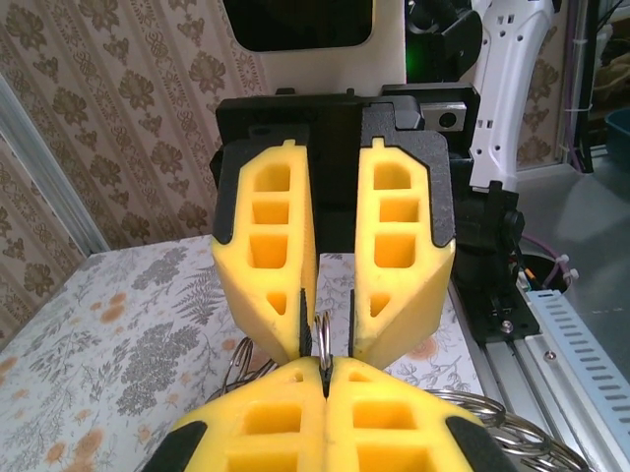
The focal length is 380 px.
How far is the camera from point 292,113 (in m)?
0.13

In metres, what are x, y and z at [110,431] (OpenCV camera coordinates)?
(-0.241, 0.226, 0.440)

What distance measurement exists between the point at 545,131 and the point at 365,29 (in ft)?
2.36

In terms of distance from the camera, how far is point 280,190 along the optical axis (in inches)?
4.74

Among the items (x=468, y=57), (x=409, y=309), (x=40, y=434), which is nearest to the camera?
(x=409, y=309)

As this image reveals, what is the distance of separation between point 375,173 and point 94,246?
92.9cm

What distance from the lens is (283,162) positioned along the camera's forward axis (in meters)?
0.12

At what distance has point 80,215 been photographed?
837 mm

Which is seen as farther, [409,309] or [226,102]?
[226,102]

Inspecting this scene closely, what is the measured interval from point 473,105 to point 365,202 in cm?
6.4

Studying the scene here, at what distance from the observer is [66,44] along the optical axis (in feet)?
2.17

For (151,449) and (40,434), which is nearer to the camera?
(151,449)

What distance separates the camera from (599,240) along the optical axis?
52.6cm

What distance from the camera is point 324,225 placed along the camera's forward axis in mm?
160

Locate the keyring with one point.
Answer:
(322,332)

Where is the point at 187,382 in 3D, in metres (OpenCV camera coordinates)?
(-0.164, 0.182, 0.477)

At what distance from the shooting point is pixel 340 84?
14.3 centimetres

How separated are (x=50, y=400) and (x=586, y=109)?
0.93 metres
